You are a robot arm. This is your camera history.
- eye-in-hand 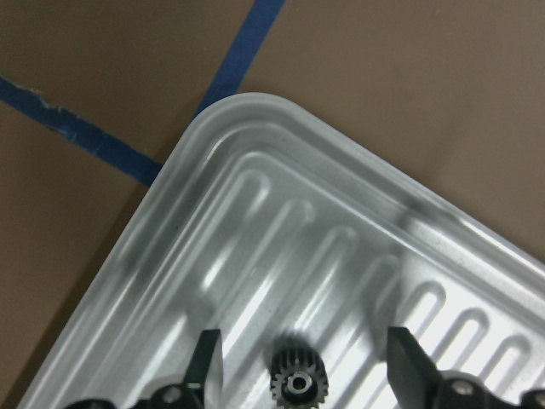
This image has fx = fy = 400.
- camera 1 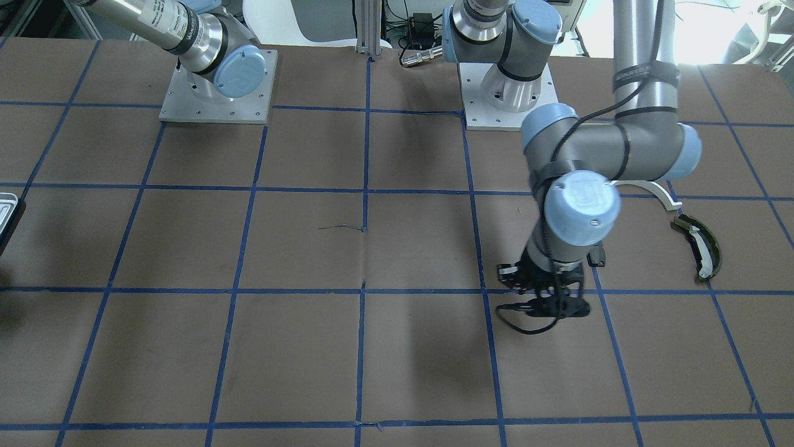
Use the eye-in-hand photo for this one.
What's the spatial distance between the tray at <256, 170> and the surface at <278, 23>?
Looks like 2.2 in.
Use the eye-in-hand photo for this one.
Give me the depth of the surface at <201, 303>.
Looks like 6.0 in.
